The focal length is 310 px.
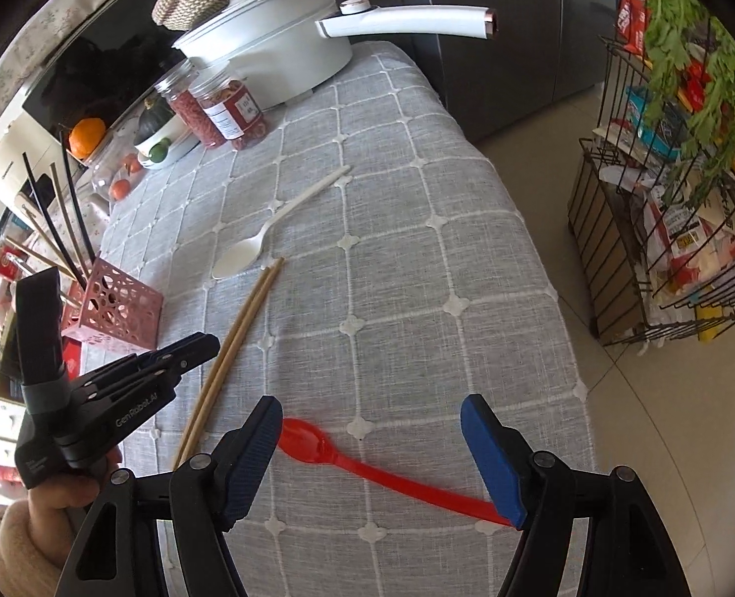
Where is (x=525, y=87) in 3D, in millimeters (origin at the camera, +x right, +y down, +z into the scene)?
(359, -500, 512)

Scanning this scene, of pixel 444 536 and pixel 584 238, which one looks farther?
pixel 584 238

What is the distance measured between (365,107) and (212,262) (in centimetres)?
24.3

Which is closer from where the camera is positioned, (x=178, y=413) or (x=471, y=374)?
(x=471, y=374)

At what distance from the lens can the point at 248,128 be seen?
31.6 centimetres

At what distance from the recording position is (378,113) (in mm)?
296

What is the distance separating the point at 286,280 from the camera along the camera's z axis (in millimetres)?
242

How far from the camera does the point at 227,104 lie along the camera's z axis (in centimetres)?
27.3

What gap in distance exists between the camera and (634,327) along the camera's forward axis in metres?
0.272

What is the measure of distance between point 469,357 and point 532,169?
0.596m

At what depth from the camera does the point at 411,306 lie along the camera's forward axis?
203mm

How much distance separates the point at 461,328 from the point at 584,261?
1.312 feet

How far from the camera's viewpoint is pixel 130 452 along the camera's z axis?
22.4cm

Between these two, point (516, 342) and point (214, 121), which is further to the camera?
point (214, 121)

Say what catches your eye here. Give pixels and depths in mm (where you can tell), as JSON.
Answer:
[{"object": "chopsticks", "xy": [241, 319], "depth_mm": 235}, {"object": "white pot", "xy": [272, 42]}, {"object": "wire rack", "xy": [668, 195]}, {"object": "red spoon", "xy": [370, 472], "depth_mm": 162}, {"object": "squash", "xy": [153, 120], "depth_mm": 334}]

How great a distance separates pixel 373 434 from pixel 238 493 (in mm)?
120

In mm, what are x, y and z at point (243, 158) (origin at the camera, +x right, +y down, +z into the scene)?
(-156, -180, 335)

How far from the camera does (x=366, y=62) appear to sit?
352 mm
